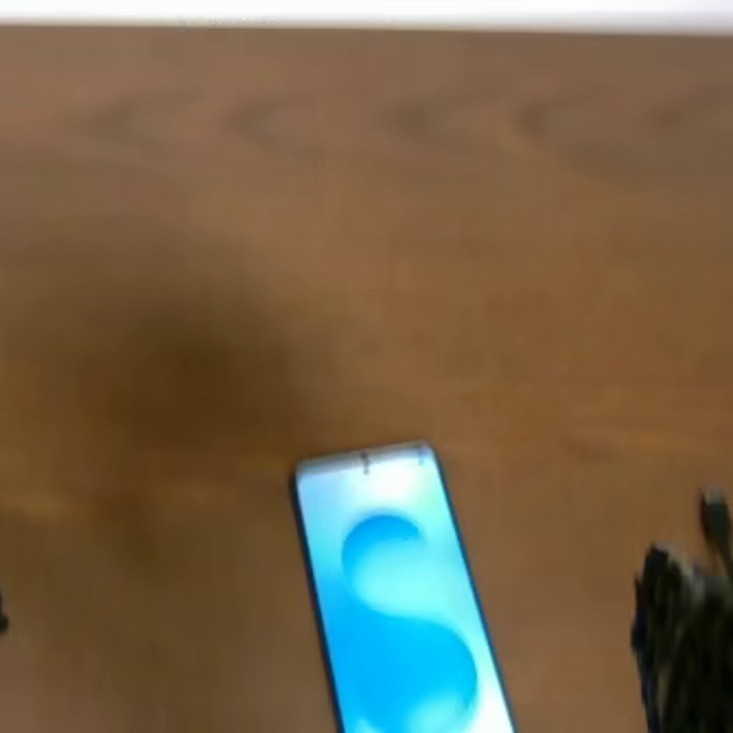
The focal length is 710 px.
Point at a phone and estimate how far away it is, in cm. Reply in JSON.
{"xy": [408, 648], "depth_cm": 31.5}
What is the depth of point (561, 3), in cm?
54.1
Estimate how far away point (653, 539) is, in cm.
36.1
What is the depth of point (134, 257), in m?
0.402
